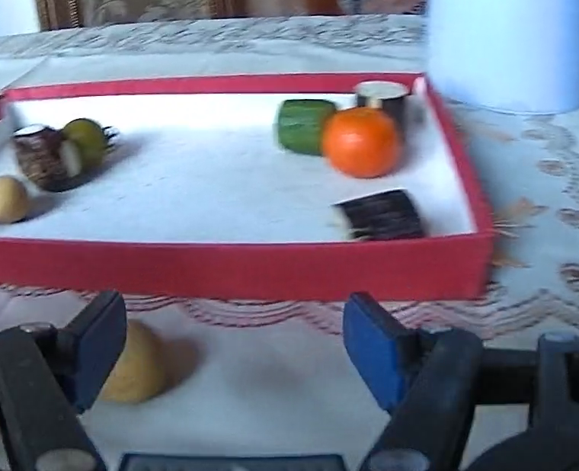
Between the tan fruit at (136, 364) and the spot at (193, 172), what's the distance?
About 0.171 m
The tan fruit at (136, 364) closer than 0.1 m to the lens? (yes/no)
No
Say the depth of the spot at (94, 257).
About 0.234 m
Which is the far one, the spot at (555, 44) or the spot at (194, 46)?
The spot at (194, 46)
